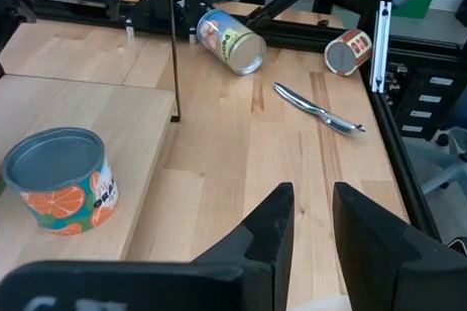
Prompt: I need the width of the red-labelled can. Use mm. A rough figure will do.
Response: 58 mm

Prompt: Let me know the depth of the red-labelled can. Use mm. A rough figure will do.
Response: 537 mm

